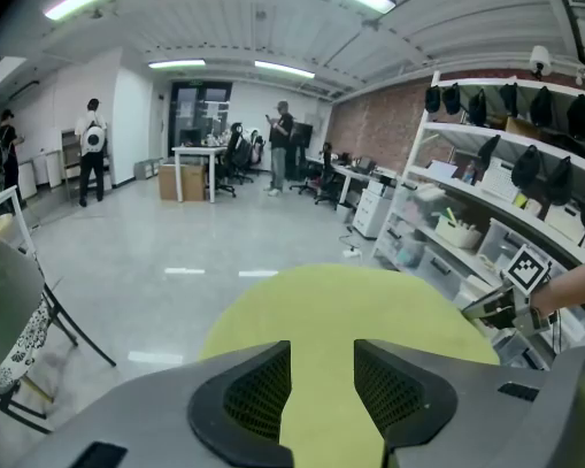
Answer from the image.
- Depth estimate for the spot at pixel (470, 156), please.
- 1139 mm.
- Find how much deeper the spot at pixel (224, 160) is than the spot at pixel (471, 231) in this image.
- 1743 mm.
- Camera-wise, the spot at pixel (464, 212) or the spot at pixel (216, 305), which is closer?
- The spot at pixel (216, 305).
